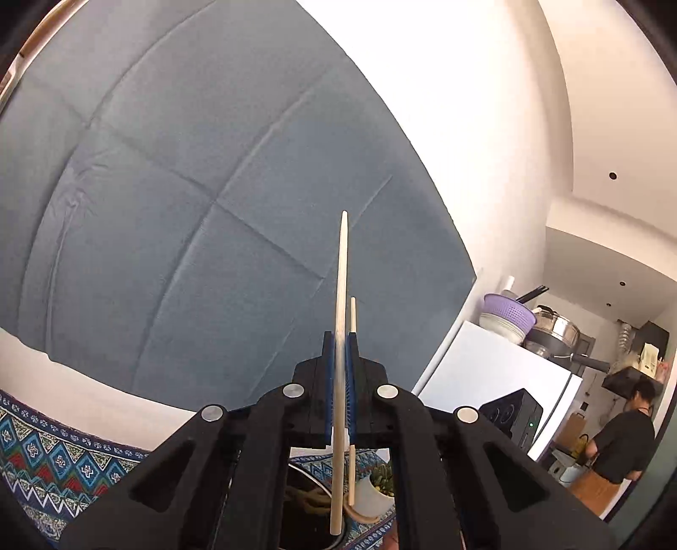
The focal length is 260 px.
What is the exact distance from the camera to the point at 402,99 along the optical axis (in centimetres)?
38.9

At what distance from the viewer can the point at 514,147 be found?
2.521 ft

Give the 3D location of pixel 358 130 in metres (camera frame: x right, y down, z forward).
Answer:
(0.033, -0.227, 0.361)

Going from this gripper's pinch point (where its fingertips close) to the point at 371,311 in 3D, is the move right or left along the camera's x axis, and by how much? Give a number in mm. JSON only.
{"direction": "right", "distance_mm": 68}

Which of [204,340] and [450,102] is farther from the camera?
[450,102]

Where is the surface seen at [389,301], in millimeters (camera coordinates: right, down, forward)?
(110, 55, 542)

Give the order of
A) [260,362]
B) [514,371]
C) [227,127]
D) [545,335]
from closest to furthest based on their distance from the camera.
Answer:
[227,127], [260,362], [514,371], [545,335]

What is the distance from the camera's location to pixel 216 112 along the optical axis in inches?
9.33

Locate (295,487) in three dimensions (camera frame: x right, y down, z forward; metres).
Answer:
(-0.037, 0.186, 0.171)

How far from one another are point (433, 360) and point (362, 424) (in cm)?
85.5

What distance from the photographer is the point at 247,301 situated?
0.344 m

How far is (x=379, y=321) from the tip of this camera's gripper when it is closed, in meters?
0.429

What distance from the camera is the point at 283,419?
0.215ft

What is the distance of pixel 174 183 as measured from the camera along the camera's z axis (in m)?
0.238

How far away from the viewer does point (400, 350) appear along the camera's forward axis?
0.644 m

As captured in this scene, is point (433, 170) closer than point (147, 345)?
No

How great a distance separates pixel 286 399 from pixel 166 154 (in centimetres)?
28.6

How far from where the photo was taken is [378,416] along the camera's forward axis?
0.232 ft

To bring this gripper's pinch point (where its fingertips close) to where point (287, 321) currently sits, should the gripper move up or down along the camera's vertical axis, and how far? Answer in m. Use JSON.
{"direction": "down", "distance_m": 0.036}

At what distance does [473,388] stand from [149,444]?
0.894m

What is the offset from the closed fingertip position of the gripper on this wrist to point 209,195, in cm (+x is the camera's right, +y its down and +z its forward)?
(-14.9, -12.9, 13.8)

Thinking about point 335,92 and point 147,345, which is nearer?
point 147,345

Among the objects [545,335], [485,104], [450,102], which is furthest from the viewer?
[545,335]

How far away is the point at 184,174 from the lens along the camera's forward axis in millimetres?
242

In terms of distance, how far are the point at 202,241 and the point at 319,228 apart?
0.556 feet

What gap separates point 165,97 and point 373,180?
338mm

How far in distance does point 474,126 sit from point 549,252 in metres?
2.053
